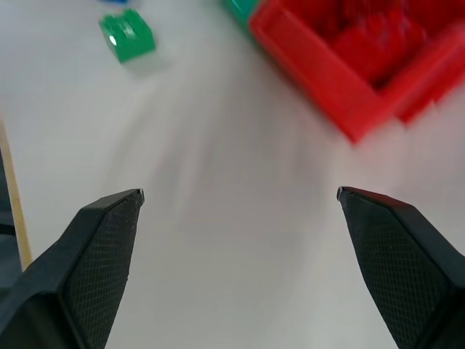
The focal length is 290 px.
gripper aperture needed for the green block at <128, 35>?
=> Approximately 3.3 centimeters
